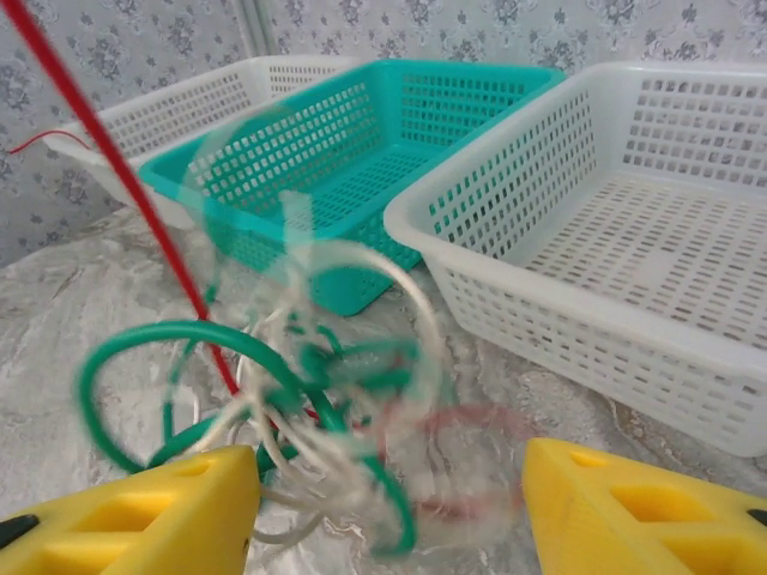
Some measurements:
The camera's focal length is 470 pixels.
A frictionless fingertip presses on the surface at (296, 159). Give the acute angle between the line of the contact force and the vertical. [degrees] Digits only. 79
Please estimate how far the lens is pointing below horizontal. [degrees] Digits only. 39
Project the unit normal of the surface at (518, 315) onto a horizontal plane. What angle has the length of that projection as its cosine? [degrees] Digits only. 15
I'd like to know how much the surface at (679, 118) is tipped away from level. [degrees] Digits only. 77
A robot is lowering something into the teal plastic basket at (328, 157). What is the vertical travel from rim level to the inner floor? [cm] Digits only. 10.1
